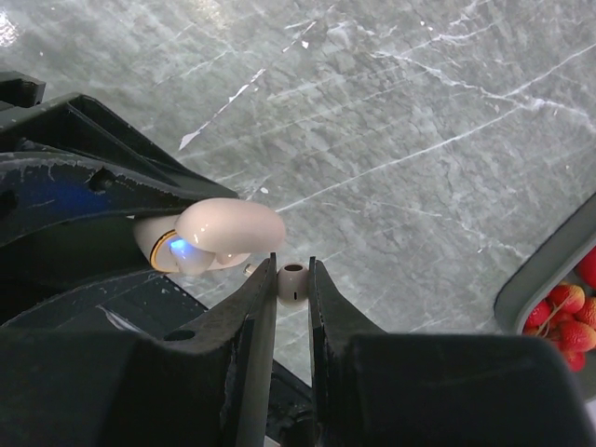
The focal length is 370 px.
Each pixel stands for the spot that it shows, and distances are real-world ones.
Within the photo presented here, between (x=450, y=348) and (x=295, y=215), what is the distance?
1.173 feet

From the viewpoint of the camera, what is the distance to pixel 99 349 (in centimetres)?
3.3

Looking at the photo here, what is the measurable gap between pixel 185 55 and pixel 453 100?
274 mm

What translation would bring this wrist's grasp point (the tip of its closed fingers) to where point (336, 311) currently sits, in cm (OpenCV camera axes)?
(1.3, 0.4, -5.8)

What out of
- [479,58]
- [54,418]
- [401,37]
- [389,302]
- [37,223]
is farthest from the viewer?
[389,302]

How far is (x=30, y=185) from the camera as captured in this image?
0.272 ft

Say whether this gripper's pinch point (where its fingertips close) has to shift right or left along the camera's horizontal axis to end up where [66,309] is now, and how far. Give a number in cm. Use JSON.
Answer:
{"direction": "left", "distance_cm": 7.5}

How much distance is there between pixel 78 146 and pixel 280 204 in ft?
0.83

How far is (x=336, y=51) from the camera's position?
1.136 feet

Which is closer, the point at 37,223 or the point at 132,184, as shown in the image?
the point at 37,223

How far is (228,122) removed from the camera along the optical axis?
342 millimetres

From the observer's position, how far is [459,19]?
366mm

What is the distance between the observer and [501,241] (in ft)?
1.56

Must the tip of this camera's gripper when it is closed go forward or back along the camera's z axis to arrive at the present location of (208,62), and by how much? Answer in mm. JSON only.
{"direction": "forward", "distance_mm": 173}

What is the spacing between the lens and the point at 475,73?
0.39 metres

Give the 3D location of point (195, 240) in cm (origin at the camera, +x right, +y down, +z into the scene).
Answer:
(-3.8, 0.7, 12.8)

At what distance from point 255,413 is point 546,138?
48.9 cm

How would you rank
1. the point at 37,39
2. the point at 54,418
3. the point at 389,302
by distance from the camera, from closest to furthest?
the point at 54,418 → the point at 37,39 → the point at 389,302

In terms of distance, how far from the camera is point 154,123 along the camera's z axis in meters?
0.33

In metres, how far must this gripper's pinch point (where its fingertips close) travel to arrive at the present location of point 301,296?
0.01

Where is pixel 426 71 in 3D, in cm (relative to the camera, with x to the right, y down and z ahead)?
(12.6, -15.5, 37.5)

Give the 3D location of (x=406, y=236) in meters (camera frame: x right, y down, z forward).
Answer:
(0.120, 0.017, 0.434)

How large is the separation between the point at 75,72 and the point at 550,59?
481 mm

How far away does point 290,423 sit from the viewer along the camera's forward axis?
1.513 ft

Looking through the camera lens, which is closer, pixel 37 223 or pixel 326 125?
pixel 37 223

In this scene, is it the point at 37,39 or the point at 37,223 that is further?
the point at 37,39

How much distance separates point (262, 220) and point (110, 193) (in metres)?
0.06
